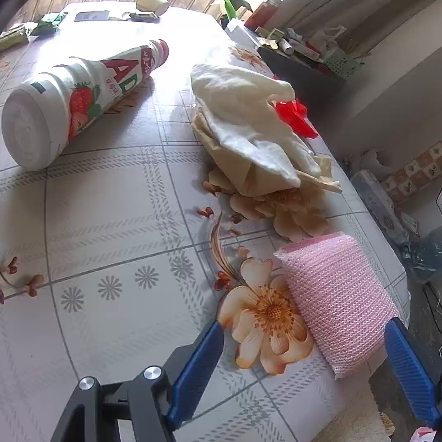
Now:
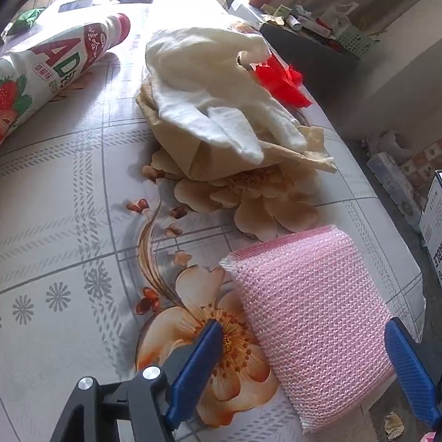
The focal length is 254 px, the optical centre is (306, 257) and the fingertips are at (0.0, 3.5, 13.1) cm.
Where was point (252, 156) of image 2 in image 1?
[295, 181]
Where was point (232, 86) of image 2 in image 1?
[267, 123]
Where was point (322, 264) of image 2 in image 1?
[341, 256]
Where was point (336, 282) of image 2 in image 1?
[350, 268]
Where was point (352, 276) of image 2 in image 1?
[360, 265]
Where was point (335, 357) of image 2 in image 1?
[353, 319]
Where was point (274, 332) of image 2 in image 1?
[313, 301]
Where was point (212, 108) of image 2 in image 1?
[258, 141]
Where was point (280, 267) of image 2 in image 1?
[316, 257]
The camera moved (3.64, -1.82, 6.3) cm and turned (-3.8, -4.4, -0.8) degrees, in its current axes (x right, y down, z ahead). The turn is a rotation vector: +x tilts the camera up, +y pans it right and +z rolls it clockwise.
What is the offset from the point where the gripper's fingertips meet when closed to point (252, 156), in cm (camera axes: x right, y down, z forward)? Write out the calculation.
In image 1: (295, 181)
Lens distortion: small
With the camera's turn undone = (295, 181) rotated by (3.8, 4.4, 0.8) degrees = (316, 162)
Parallax in x = 316 − 252 = 64 px
Pixels from centre = 316 − 306 = 10 px
Depth = (focal length × move right − pixels from centre × move ahead) / parallax = (254 × 3.64 − 10 × 6.3) / 64 = (924.56 − 63) / 64 = 861.56 / 64 = 13.5 cm
Right of the camera ≈ -3.1 cm
Down from the camera ≈ -5.8 cm
From the fingertips = (right, down, depth) − fingertips = (-3.1, -5.8, 13.5) − (0.0, 3.5, 13.1) = (-3.1, -9.3, 0.4) cm
Between the fingers? no
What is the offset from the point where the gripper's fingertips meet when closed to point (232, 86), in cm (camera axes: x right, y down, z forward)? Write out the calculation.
In image 1: (267, 123)
Lens distortion: too large to triangulate
Depth by eye ≈ 15.1 cm
Right of the camera ≈ -5.4 cm
Down from the camera ≈ -12.7 cm
From the fingertips = (right, down, depth) − fingertips = (-5.4, -12.7, 15.1) − (0.0, 3.5, 13.1) = (-5.4, -16.2, 2.0) cm
Between the fingers? no
